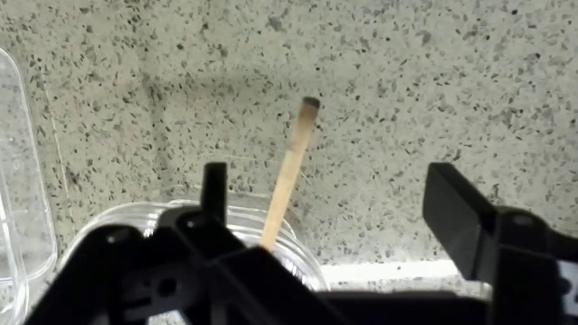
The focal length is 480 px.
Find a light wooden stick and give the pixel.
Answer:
(289, 176)

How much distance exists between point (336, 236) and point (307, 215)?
0.84 inches

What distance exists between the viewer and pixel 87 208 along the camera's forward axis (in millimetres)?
298

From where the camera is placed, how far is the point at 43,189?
11.63 inches

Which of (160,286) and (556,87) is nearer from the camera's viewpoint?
(160,286)

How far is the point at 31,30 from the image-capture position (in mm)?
278

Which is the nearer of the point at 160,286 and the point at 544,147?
the point at 160,286

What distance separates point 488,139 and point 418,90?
4.7 cm

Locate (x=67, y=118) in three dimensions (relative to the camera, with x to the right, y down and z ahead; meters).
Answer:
(-0.138, -0.027, 0.287)

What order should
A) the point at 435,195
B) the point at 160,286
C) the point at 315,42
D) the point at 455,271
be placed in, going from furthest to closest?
the point at 455,271 → the point at 315,42 → the point at 435,195 → the point at 160,286

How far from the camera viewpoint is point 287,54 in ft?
0.891

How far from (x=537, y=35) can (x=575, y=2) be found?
2.4 cm

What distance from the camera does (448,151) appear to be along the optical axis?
0.279 meters

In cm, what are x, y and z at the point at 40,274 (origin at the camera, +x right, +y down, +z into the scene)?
(-16.5, 7.5, 30.7)

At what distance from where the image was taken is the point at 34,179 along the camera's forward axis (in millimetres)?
296

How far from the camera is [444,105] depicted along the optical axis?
27.4 centimetres

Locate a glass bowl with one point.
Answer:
(101, 220)

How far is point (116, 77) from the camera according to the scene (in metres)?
0.280

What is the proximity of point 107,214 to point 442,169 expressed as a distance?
8.42 inches
